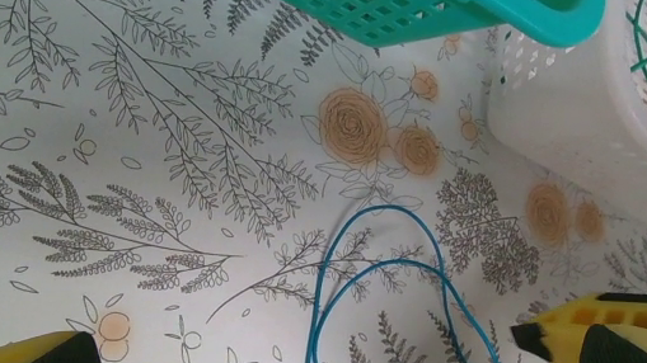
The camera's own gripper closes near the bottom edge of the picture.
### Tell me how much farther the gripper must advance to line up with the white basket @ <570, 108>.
Roughly 14.1 cm.

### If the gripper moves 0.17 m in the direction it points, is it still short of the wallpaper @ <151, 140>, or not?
No.

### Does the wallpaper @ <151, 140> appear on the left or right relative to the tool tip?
Pretty sure it's left.

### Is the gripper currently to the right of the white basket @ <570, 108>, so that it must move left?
No.

